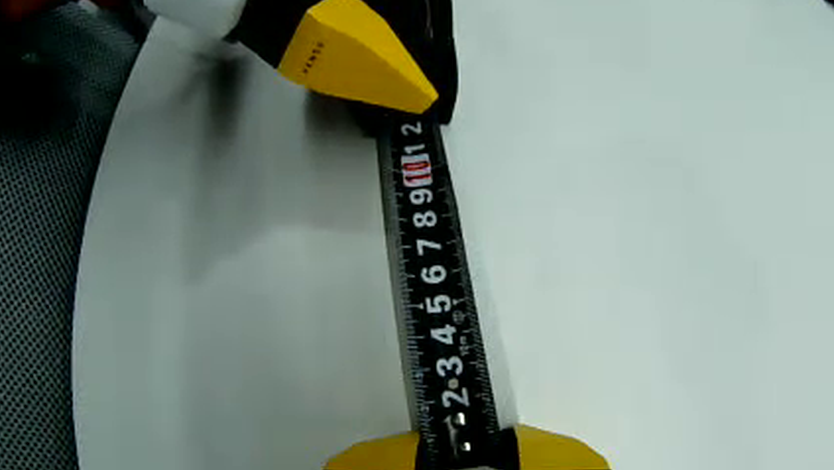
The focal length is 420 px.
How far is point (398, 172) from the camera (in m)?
0.140
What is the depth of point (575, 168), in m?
0.163
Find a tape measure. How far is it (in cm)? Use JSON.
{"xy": [437, 321], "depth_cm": 12.0}
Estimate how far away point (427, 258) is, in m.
0.127
